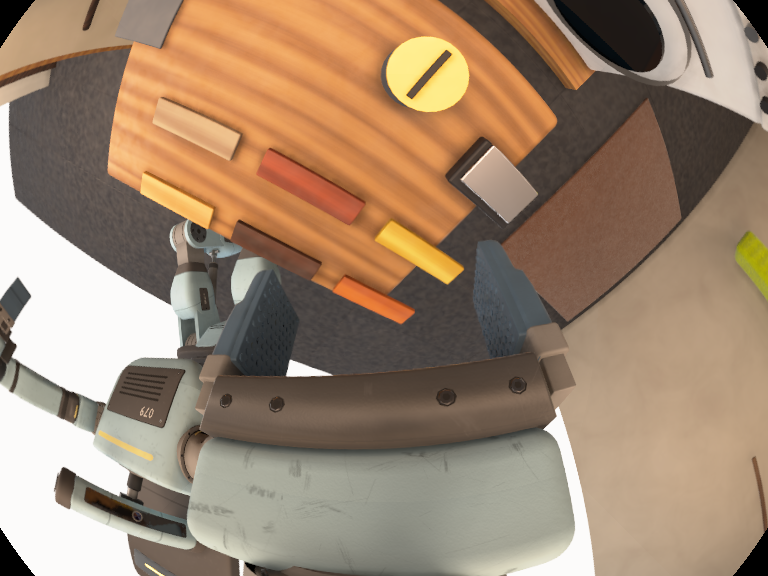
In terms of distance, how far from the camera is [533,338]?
0.07m

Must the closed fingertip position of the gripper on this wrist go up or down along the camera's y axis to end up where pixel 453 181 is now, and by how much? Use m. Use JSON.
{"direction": "up", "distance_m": 0.156}

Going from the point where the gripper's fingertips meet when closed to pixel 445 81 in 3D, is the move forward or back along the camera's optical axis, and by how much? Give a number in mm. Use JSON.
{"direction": "forward", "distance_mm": 89}

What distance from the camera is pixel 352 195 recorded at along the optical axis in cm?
41.1

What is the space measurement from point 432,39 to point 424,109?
0.08 m

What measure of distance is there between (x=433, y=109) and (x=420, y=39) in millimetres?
80

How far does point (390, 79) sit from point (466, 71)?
0.08 meters

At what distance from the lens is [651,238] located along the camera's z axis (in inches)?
54.43

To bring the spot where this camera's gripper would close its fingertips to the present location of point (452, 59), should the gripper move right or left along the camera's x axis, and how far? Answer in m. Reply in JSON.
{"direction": "right", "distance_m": 0.073}

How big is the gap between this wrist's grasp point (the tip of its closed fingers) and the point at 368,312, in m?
1.75

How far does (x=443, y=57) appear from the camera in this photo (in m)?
0.20

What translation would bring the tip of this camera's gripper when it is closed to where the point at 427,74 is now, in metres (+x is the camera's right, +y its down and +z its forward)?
(0.047, -0.214, 0.082)

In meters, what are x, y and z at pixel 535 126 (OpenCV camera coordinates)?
(0.238, -0.254, 0.330)

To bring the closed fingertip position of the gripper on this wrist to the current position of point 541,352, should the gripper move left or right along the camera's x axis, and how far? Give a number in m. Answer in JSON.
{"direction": "right", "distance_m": 0.048}

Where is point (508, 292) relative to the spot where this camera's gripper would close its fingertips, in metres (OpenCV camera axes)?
(0.047, 0.003, -0.042)

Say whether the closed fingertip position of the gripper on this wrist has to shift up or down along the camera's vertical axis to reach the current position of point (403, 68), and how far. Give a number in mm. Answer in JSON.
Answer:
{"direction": "up", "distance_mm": 219}

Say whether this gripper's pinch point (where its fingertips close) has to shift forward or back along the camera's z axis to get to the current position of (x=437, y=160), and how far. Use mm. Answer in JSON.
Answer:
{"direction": "forward", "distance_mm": 249}

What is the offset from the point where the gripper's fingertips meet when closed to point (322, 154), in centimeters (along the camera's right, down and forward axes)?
(-8.9, -20.0, 23.9)

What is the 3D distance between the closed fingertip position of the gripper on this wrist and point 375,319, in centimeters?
180.8

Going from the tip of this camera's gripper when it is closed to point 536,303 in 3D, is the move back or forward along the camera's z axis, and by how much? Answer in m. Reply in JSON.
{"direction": "back", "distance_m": 0.049}
